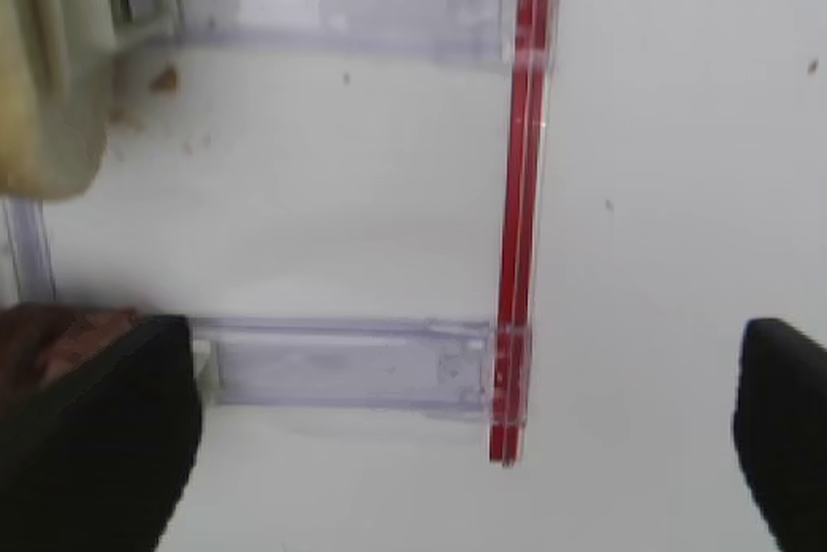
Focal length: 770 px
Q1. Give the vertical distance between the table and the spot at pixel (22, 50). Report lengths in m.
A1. The spot at pixel (22, 50) is 0.081 m above the table.

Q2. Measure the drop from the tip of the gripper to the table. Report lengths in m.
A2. To bring its tips level with the table, the hand must descend 0.137 m.

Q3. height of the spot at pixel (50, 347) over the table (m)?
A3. Measured up from the table, the spot at pixel (50, 347) is at 0.044 m.

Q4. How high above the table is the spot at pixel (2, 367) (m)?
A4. The spot at pixel (2, 367) is 0.050 m above the table.

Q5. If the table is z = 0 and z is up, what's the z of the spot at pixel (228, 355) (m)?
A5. Measured up from the table, the spot at pixel (228, 355) is at 0.000 m.

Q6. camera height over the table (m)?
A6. The camera is 0.237 m above the table.

